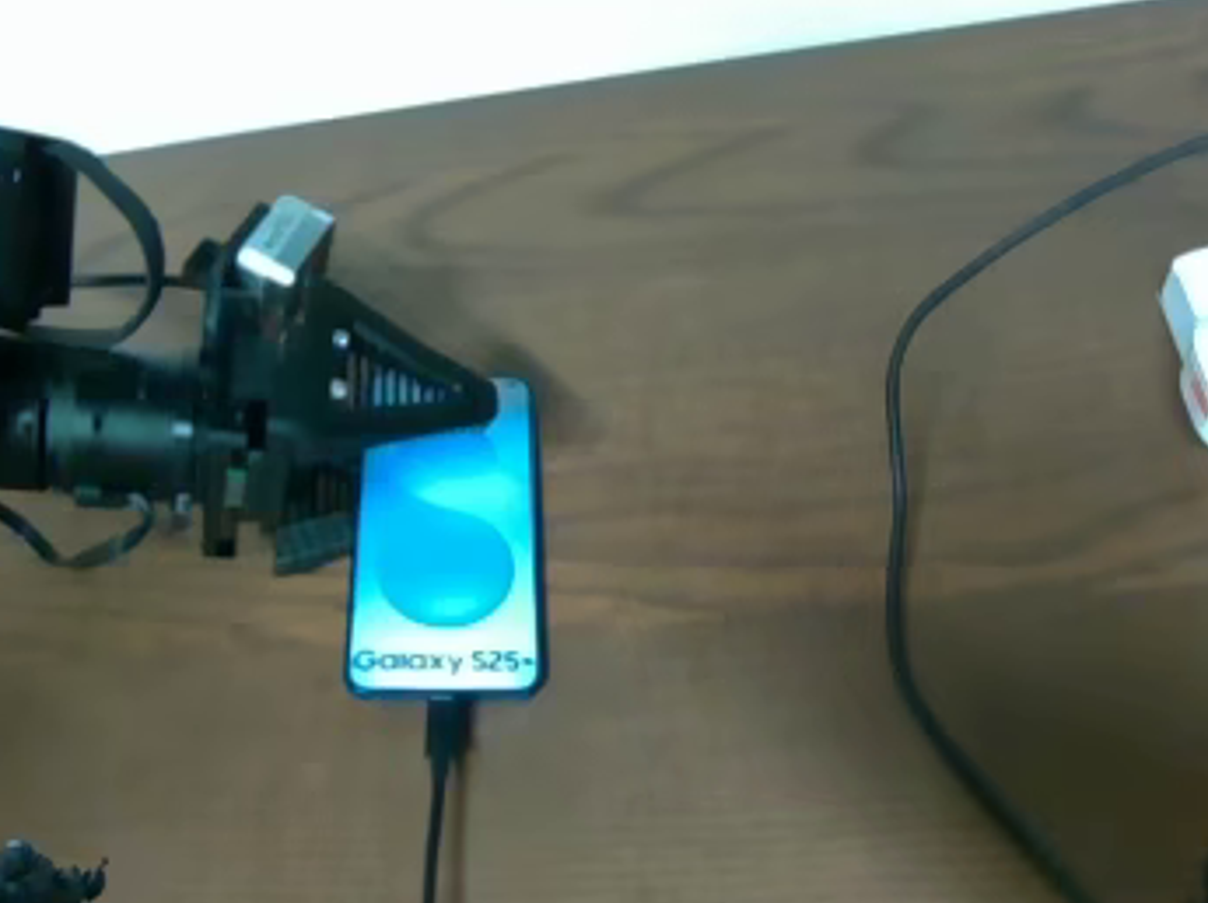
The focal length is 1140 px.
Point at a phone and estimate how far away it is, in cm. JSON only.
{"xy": [446, 593], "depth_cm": 45.8}
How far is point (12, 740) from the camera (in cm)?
48.3
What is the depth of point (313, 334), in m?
0.40
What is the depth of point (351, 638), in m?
0.45
